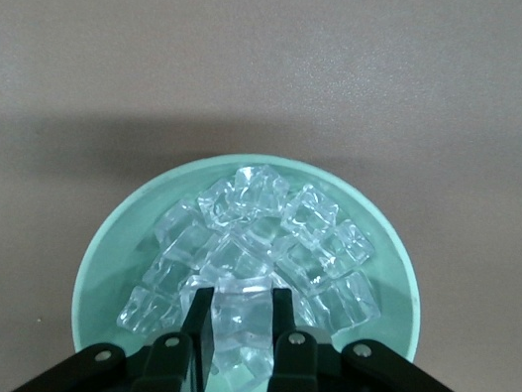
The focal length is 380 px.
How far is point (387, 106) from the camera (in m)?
0.187
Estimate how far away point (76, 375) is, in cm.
10.0
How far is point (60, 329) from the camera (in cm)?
20.2
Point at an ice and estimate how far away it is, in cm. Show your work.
Pixel: (309, 215)
Opposite edges: (292, 200), (326, 231)
Apparent size = √((326 - 292)² + (231 - 200)²) = 46 px
Actual size ≈ 2.0 cm
Distance = focal length × actual size / apparent size = 380 × 2.0 / 46 = 16.5 cm
